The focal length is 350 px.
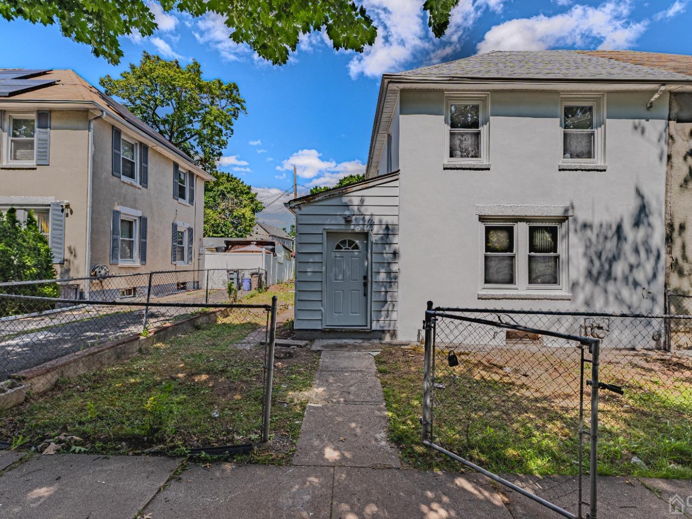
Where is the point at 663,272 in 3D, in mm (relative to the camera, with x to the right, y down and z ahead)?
(6995, 297, 7665)

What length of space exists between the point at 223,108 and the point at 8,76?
15.4 m

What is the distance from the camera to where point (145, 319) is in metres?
6.87

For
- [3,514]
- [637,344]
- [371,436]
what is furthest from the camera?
[637,344]

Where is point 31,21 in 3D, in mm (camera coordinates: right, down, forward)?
(-3639, -2762, 4105)

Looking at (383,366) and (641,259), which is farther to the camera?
(641,259)

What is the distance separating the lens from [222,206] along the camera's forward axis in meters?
38.8

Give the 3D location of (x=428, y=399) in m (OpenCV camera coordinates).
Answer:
(0.78, 1.33, 3.31)

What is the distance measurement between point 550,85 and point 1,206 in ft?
50.9

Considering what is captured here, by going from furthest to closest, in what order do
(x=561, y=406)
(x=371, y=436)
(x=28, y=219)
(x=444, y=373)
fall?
(x=28, y=219), (x=444, y=373), (x=561, y=406), (x=371, y=436)

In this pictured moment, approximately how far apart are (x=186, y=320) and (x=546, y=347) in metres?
8.28

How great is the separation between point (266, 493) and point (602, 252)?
8.27 metres

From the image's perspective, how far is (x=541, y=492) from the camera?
2728 mm

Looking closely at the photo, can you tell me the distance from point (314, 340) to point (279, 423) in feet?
13.0

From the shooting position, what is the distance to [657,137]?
770 centimetres

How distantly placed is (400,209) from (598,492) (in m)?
5.86

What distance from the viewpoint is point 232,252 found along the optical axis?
20.1 meters

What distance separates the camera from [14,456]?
10.0 ft

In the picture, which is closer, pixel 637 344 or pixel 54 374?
pixel 54 374

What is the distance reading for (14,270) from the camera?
28.3 ft

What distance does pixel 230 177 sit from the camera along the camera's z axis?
39.2 metres

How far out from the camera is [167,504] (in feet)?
8.20

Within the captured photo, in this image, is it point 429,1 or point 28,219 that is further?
point 28,219
